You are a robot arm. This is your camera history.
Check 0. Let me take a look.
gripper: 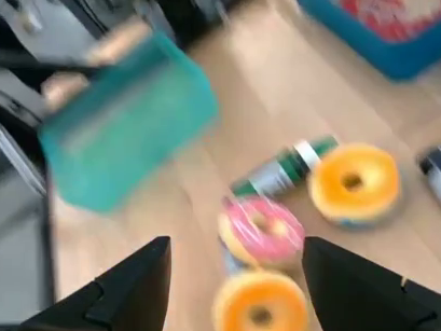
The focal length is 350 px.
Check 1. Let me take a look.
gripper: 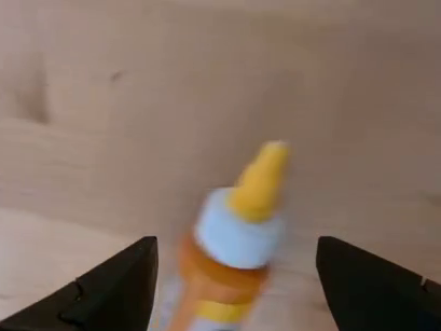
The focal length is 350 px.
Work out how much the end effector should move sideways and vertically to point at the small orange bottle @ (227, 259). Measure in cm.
Left by 0.5cm, down by 0.5cm
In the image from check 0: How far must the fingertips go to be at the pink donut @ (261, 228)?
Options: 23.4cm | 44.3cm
23.4cm
